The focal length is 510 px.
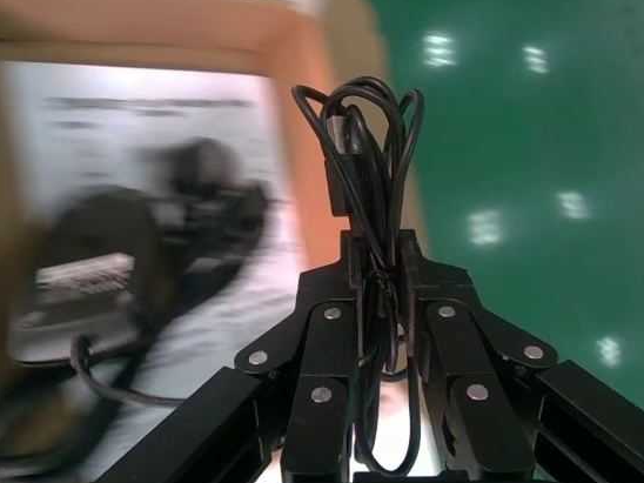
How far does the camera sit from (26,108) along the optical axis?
0.264m

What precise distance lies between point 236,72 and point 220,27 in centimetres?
3.3

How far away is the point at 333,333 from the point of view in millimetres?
108

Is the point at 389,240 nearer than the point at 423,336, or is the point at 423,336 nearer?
the point at 423,336

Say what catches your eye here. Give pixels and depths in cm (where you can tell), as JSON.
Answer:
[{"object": "printed leaflet", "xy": [138, 121], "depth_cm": 29.6}, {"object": "mouse", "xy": [86, 279], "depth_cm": 25.9}, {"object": "box", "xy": [118, 24], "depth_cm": 28.0}, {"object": "bundled black cable", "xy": [370, 155]}]

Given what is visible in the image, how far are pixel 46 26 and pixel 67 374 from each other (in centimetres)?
17.6

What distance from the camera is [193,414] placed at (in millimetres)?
87

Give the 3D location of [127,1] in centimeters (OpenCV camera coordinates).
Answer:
(-9.9, -12.3, 26.6)

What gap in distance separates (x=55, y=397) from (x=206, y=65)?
8.19 inches

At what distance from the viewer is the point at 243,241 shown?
0.325 m

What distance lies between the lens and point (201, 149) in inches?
12.46

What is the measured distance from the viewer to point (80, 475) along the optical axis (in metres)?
0.253

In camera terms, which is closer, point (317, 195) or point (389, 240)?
point (389, 240)

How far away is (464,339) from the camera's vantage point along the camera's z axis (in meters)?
0.103

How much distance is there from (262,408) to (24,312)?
19.4cm

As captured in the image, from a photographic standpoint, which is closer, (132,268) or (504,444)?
(504,444)

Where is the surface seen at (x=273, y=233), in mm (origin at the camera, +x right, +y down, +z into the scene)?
(-31, -5, 339)

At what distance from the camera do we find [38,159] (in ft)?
0.865
